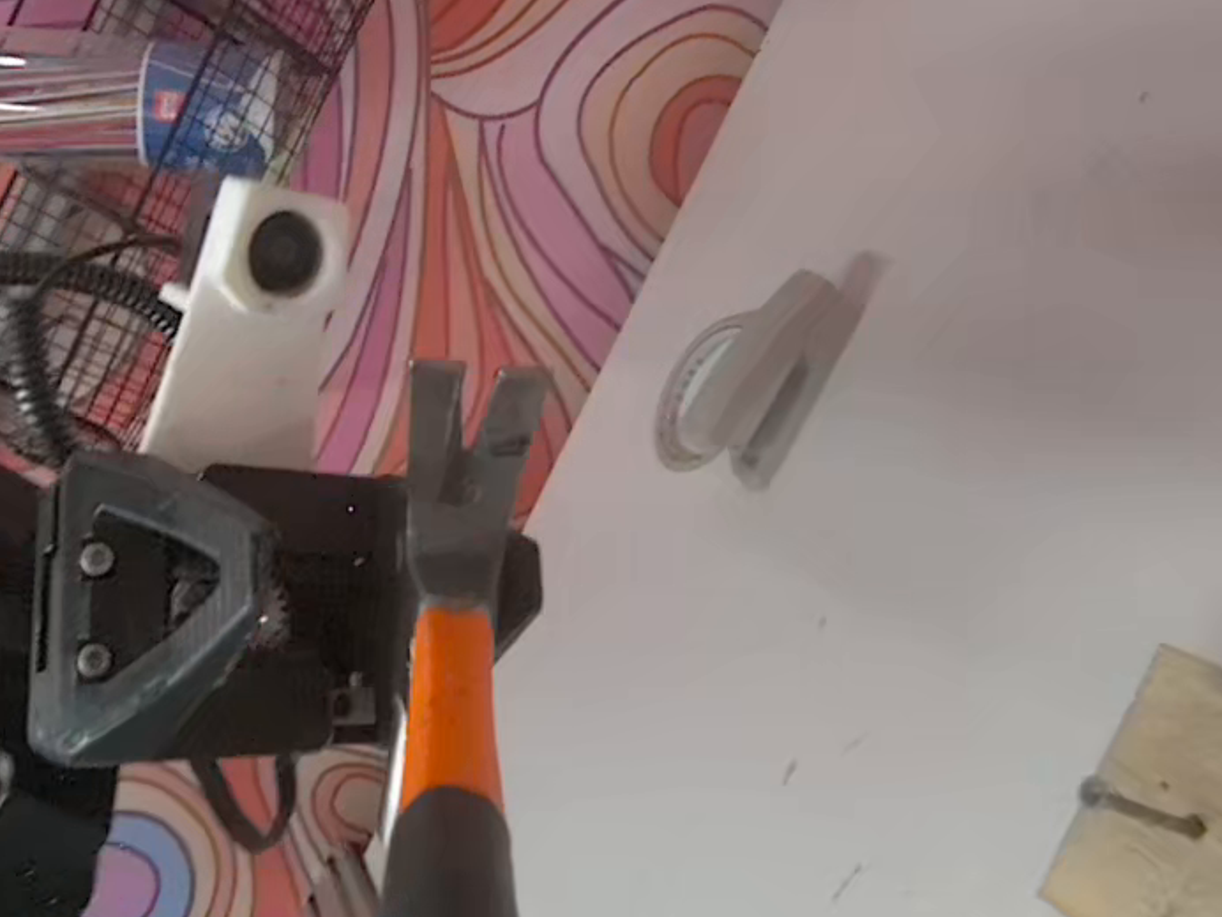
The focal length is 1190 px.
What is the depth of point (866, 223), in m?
0.63
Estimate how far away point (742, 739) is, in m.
0.55
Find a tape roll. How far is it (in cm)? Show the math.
Location: (749, 382)
Endpoints: (697, 468), (807, 271)
Span in the image = sqrt((807 - 697)**2 + (468 - 271)**2) = 226 px
Real span ~ 10.9 cm
Depth = focal length * real span / span in the image = 1190 * 10.9 / 226 = 57.4 cm
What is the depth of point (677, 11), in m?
0.82
